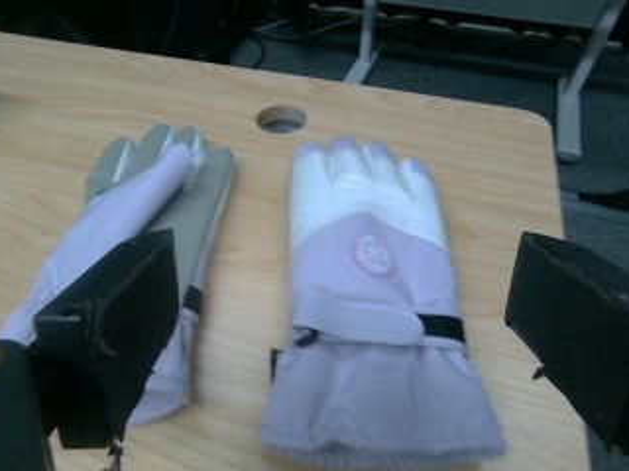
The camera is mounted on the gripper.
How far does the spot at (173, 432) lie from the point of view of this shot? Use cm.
22.5

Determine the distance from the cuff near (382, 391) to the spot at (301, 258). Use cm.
9.3

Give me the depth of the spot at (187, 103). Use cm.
43.7

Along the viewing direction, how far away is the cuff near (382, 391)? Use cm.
20.7

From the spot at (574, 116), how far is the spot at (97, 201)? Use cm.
156.5

